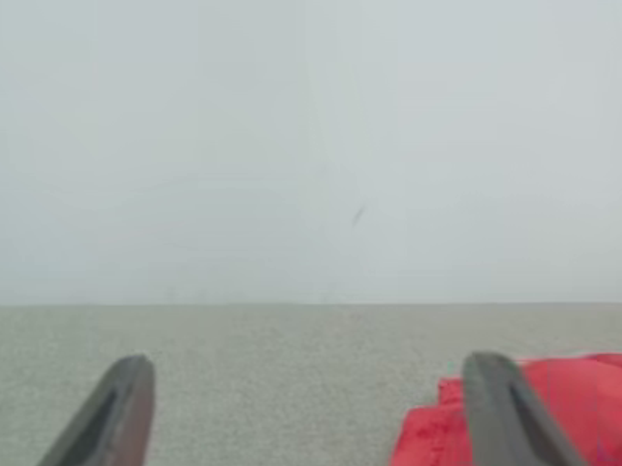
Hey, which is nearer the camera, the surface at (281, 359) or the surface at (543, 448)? the surface at (543, 448)
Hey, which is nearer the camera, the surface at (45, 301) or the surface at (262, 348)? the surface at (262, 348)
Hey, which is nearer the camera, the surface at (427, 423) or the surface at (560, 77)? the surface at (427, 423)
